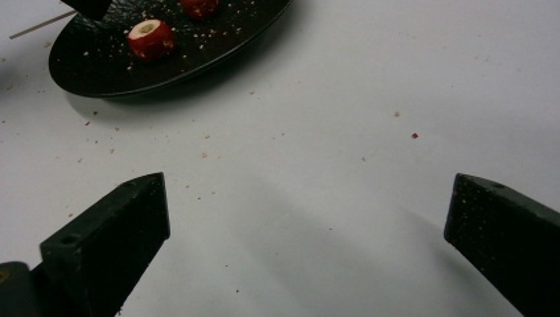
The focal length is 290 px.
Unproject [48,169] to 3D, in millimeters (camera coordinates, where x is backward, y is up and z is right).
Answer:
(-181, -7, -147)

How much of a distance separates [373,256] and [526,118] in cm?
9.3

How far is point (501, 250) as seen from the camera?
0.225 feet

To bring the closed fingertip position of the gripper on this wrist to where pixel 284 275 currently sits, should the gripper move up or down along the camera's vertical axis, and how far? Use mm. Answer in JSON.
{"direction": "down", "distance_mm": 39}

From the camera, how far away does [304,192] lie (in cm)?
13.0

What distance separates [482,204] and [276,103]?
0.385 feet

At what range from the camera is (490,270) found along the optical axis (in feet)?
0.235

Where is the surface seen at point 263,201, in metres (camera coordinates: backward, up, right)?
(-0.132, -0.020, -0.007)

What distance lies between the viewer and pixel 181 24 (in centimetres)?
23.2

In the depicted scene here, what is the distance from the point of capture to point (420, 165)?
12.4 centimetres

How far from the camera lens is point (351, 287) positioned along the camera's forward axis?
103 mm

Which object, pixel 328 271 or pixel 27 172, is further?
pixel 27 172

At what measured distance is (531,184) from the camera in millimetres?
109

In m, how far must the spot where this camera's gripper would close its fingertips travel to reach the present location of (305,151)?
0.032

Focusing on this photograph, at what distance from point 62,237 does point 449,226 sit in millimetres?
98

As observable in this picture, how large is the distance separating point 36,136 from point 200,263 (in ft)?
0.574

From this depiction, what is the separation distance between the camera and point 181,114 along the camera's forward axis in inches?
7.16

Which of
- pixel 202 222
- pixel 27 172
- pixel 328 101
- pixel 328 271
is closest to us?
pixel 328 271

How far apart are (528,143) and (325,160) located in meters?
0.084

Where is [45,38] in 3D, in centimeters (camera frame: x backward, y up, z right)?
(-30.6, 12.8, -25.1)

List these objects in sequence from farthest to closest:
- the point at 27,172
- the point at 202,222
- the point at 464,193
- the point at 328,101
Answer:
1. the point at 27,172
2. the point at 328,101
3. the point at 202,222
4. the point at 464,193

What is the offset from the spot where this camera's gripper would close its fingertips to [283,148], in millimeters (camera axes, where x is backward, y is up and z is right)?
(-35, 11, -7)

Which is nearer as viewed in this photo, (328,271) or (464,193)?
(464,193)

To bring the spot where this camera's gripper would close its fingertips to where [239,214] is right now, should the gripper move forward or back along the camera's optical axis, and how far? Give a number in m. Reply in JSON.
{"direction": "forward", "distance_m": 0.019}

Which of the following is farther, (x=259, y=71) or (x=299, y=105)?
(x=259, y=71)

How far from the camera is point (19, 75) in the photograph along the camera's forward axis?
269mm
